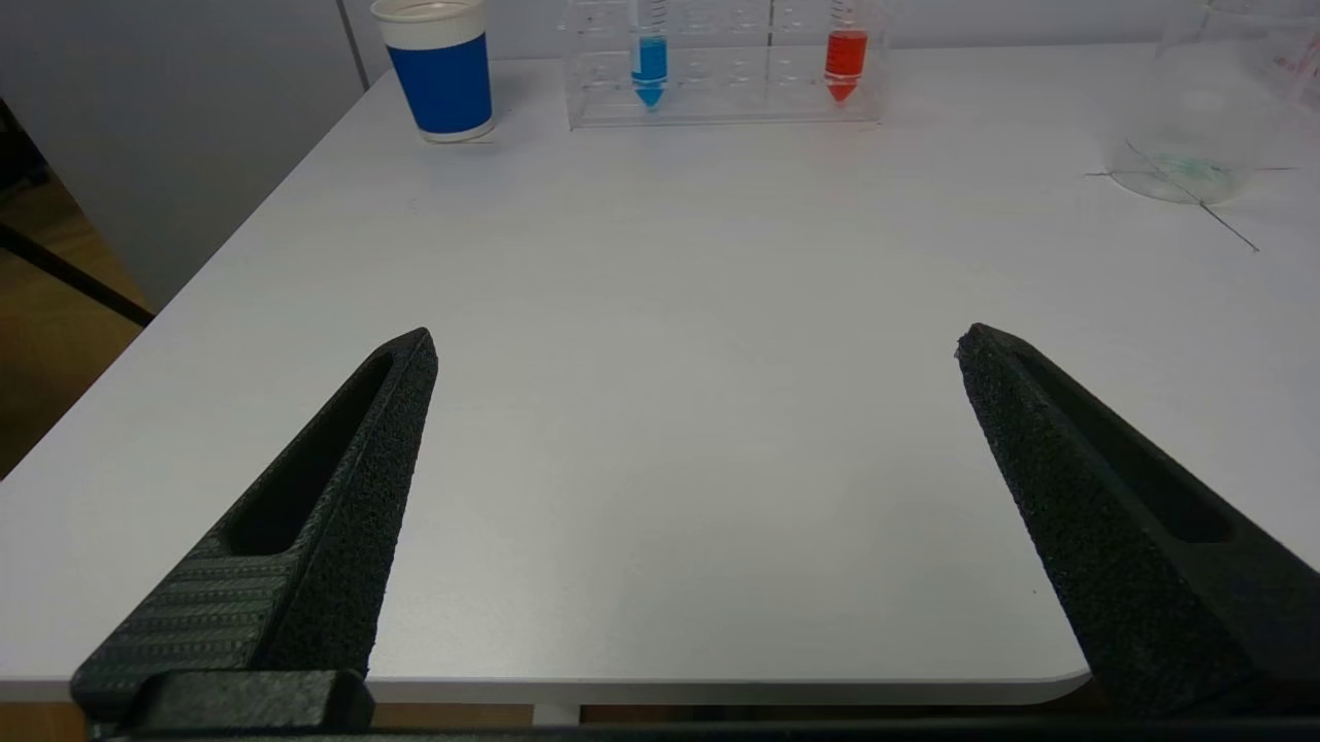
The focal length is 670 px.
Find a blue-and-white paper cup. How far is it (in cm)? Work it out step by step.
Location: (456, 89)
Edges: (397, 72), (487, 65)
Size in the image = √((487 - 397)² + (72 - 65)²) = 90 px
Actual size ≈ 6.4 cm
Distance from the camera = focal length · actual size / size in the image = 670 · 6.4 / 90 = 47.6 cm
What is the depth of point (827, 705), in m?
0.210
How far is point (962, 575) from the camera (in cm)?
22.7
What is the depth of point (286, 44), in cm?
69.5
